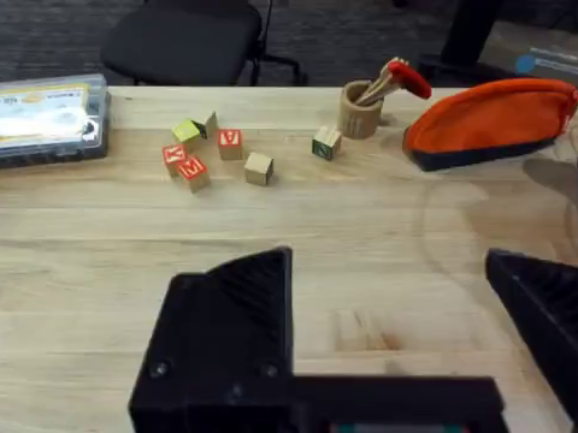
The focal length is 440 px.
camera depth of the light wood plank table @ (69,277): 52.3 centimeters
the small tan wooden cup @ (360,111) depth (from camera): 58.6 centimeters
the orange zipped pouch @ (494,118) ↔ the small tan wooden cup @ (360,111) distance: 17.4 centimeters
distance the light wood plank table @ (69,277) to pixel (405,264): 40.3 centimeters
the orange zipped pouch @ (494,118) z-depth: 57.3 centimeters
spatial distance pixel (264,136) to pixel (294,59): 151.9 centimeters
